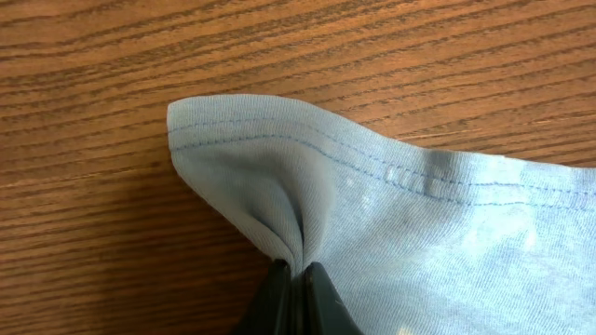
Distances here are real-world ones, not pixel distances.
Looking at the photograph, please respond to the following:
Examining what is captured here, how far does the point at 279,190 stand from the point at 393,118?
0.048 meters

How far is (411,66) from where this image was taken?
11.1cm

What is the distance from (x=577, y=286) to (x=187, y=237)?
0.136m

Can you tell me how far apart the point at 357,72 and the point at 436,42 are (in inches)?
1.29

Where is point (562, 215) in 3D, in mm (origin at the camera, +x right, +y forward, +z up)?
(94, 106, -17)

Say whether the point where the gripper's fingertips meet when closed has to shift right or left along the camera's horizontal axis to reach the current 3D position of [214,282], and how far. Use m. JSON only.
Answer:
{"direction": "left", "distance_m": 0.027}

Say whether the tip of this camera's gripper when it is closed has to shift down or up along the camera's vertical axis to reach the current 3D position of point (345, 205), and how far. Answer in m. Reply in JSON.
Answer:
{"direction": "up", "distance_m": 0.021}

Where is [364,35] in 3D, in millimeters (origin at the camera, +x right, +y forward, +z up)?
(24, 112, 49)

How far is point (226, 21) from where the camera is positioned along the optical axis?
110 millimetres

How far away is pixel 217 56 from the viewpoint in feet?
0.356

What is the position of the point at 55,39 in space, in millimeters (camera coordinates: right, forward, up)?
(-87, 107, 46)

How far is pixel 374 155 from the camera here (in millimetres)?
105

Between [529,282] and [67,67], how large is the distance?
18.0 cm

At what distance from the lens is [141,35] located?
109mm

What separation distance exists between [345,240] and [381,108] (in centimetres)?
4.8

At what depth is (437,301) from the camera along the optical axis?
10.4 centimetres

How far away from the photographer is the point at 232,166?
0.104m

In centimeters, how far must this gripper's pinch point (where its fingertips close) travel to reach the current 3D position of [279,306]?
3.1

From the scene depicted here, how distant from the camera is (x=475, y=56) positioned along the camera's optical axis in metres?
0.112

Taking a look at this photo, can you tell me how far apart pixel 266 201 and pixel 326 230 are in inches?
0.88

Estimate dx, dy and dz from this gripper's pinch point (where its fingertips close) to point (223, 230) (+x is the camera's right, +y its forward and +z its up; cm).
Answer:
(-2.4, 0.6, 1.3)

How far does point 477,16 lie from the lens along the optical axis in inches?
4.50
